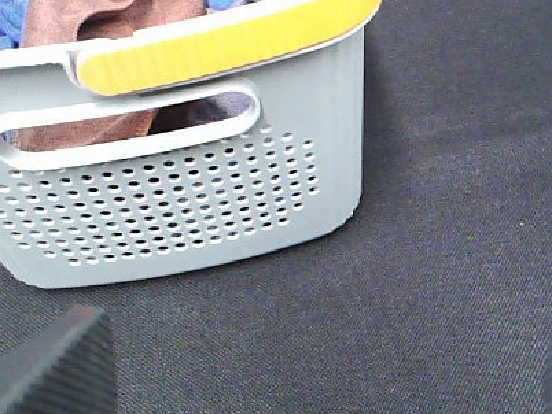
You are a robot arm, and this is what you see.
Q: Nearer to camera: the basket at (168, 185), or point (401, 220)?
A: Of the basket at (168, 185) and point (401, 220), the lower depth value goes to the basket at (168, 185).
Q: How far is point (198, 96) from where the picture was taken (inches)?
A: Measured from the camera, point (198, 96) is 12.1 in away.
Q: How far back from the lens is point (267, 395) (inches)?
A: Measured from the camera, point (267, 395) is 15.1 in away.
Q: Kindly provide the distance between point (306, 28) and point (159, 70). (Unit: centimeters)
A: The real-world distance between point (306, 28) and point (159, 70) is approximately 6.4 cm.
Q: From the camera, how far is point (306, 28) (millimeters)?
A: Along the camera's viewing axis, point (306, 28) is 286 mm out.
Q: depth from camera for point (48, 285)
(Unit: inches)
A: The distance between the lens and point (48, 285) is 17.0 in.
